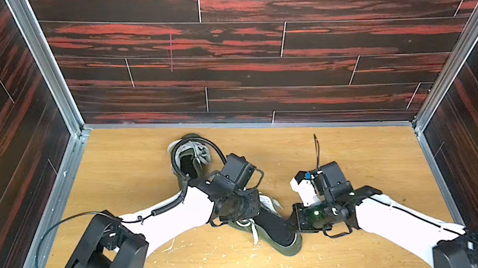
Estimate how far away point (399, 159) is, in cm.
113.4
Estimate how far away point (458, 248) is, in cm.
47.2
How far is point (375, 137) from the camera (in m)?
1.201
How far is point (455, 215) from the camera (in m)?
1.061
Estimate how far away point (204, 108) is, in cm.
119.9
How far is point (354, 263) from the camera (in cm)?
91.8
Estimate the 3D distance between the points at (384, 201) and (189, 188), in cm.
34.8
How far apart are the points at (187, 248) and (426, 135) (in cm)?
91.3
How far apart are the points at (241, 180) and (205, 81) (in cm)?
47.8
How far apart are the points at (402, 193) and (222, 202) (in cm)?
64.7
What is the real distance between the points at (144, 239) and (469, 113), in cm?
96.6
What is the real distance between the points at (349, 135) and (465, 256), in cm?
77.6
